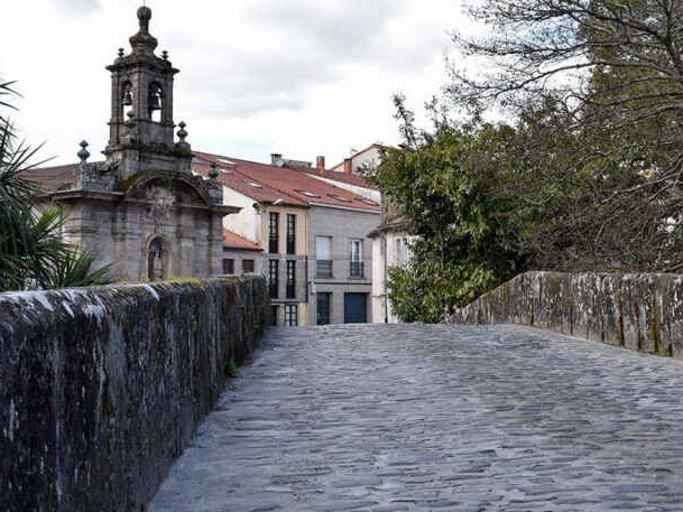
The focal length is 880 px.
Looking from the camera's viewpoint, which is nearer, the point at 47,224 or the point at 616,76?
the point at 47,224

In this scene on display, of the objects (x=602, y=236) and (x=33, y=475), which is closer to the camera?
(x=33, y=475)

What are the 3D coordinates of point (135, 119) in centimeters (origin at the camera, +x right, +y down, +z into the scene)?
(-676, -450, 2926)

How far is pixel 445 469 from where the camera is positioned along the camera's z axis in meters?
4.52

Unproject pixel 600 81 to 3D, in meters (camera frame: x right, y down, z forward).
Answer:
(4.02, -2.72, 13.45)

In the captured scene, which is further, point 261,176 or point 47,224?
point 261,176

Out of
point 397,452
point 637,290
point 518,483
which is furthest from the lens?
point 637,290

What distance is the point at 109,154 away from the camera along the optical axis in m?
29.7

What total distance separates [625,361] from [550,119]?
16.5 ft

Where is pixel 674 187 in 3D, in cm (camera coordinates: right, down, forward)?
(485, -99, 1260)

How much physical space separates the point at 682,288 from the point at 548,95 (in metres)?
4.87

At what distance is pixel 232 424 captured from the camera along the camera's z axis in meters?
5.93

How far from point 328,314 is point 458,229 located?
1236 inches

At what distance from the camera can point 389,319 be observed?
39.6 metres

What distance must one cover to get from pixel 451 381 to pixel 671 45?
6291 millimetres

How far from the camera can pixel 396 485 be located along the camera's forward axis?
167 inches

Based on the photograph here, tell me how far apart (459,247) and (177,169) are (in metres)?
13.5

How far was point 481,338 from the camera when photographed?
1199cm

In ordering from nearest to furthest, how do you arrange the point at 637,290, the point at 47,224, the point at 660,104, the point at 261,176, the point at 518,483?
the point at 518,483 → the point at 47,224 → the point at 637,290 → the point at 660,104 → the point at 261,176

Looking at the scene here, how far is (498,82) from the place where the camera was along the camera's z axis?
1340 centimetres

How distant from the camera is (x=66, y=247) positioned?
814 centimetres

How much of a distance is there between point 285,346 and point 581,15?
20.8 feet

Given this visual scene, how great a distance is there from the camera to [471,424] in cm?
575
